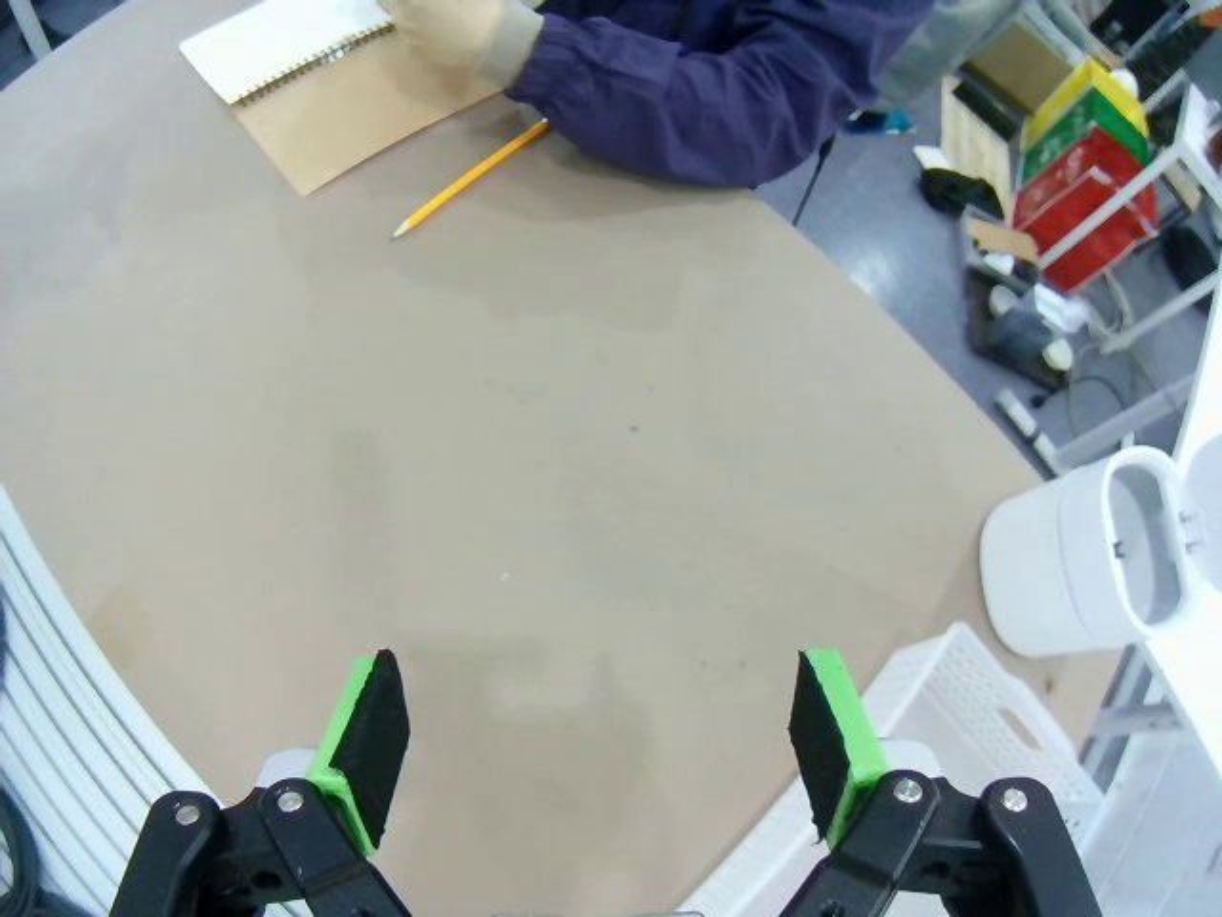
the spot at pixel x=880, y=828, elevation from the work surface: 34.1 cm
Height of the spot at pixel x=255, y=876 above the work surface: 31.7 cm
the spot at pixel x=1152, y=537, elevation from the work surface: 8.7 cm
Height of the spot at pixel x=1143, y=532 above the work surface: 8.0 cm
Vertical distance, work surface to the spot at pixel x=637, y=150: 4.3 cm
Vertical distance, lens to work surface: 42.2 cm
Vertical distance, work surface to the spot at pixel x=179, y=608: 0.0 cm
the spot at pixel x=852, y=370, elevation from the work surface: 0.0 cm
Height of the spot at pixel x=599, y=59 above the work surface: 10.3 cm
